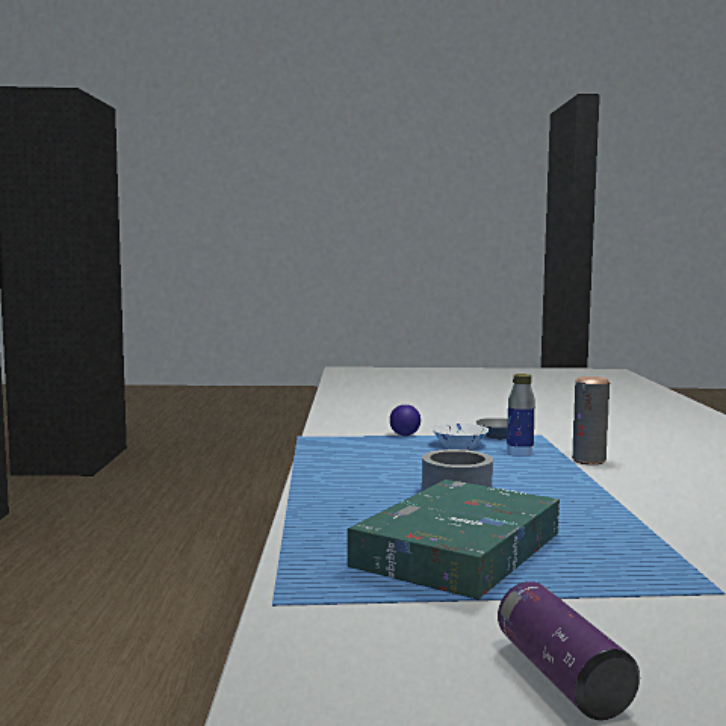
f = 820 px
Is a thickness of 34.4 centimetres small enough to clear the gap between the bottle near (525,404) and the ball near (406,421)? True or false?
false
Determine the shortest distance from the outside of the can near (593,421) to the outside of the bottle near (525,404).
6.4 centimetres
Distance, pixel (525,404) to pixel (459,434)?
15.9 centimetres
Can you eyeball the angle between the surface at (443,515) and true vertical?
90 deg
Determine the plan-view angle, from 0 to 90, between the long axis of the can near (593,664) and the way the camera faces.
16 deg
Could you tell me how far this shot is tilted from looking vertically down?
82 deg
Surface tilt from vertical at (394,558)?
0 deg
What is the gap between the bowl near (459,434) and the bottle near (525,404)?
3.6 centimetres
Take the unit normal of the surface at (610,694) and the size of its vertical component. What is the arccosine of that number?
90 deg
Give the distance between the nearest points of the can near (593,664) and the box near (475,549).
8.0 centimetres
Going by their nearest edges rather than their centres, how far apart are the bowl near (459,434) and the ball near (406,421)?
3.9 centimetres
